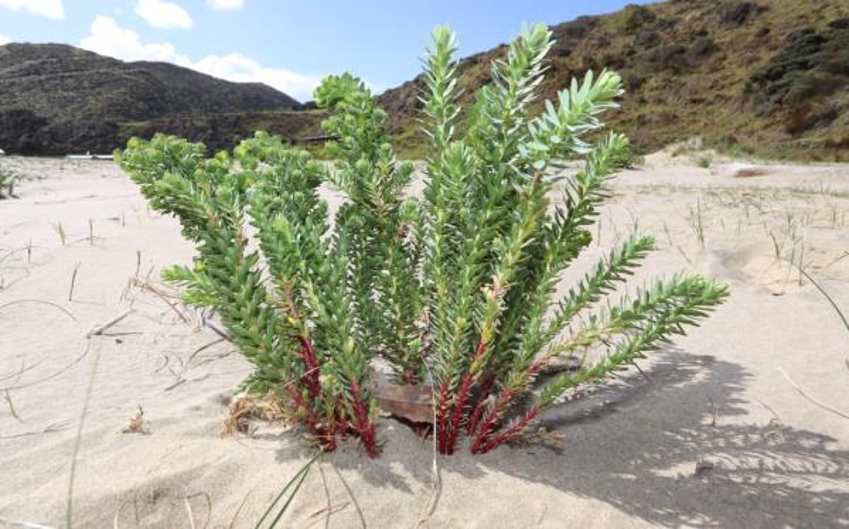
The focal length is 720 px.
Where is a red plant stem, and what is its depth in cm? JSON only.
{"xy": [463, 399], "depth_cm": 60.8}
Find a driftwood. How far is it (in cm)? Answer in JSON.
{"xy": [405, 400], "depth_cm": 65.0}
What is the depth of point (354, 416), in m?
0.60
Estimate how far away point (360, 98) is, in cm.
62.0
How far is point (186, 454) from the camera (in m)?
0.61
